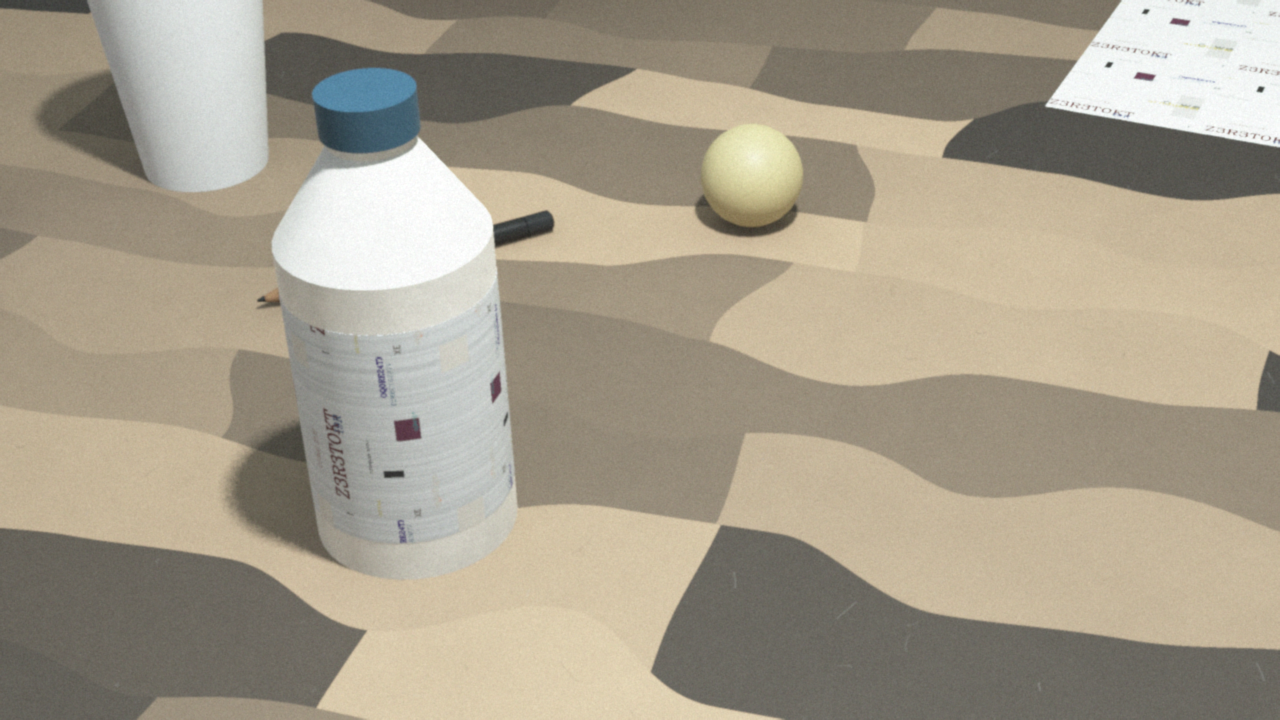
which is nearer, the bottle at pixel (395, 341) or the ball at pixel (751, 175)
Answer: The bottle.
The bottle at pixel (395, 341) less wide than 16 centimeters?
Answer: Yep.
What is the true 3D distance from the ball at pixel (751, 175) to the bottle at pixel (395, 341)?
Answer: 24.8 centimeters.
